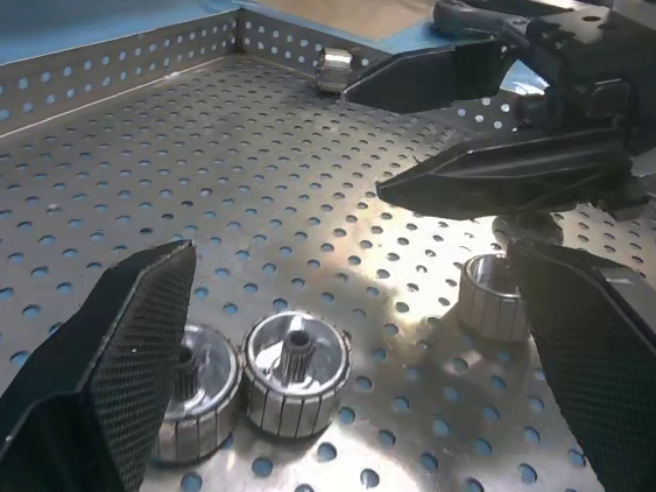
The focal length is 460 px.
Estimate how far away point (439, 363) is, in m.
0.175
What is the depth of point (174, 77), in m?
0.363
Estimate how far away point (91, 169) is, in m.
0.245
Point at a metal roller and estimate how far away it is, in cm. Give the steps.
Location: (297, 355)
Edges: (296, 313), (296, 437)
Size in pixels = 437 - 313 = 124 px
Actual size ≈ 3.9 cm
Distance from the camera = focal length · actual size / size in pixels = 460 · 3.9 / 124 = 14.5 cm
